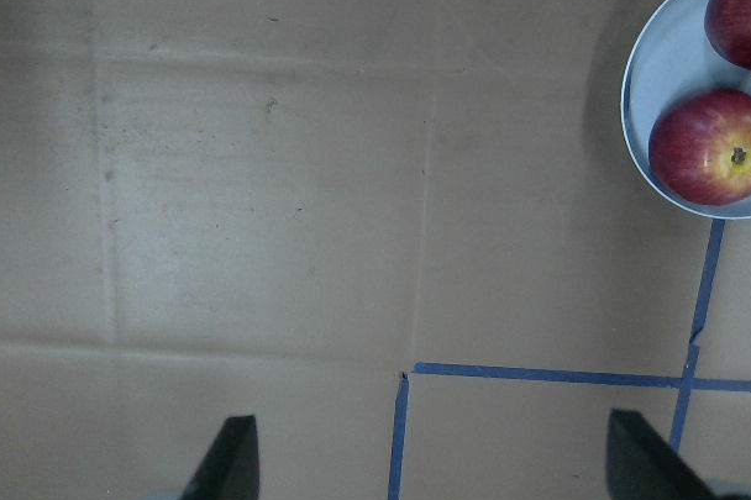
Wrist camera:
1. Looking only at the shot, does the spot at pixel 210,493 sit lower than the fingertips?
Yes.
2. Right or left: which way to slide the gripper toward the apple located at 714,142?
Right.
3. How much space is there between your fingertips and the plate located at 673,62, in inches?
14.4in.
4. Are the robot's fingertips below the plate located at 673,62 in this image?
Yes.
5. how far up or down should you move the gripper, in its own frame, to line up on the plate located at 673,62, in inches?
Up: 5.9in.
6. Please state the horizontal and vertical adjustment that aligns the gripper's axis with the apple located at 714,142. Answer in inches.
Right: 7.7in, then up: 3.5in.
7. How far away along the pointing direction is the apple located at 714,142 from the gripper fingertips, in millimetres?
212mm.
